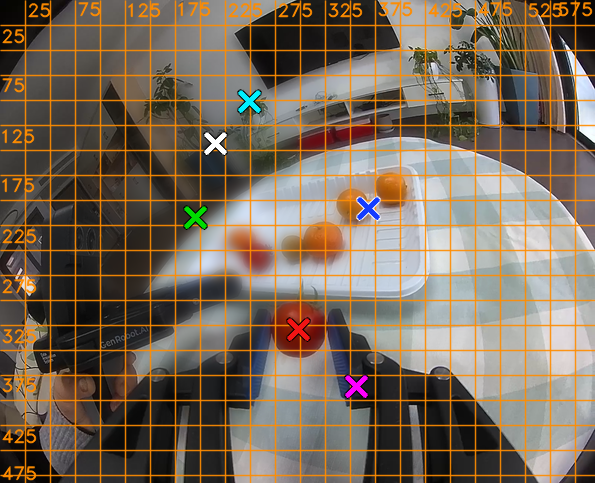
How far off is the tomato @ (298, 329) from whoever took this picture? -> about 10.6 cm
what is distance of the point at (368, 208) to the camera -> about 23.6 cm
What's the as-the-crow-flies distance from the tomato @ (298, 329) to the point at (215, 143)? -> about 224.0 cm
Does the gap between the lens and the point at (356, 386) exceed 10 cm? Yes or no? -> no
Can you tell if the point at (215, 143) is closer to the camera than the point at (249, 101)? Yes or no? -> no
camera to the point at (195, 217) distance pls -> about 194.8 cm
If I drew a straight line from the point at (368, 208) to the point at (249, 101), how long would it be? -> about 195.8 cm
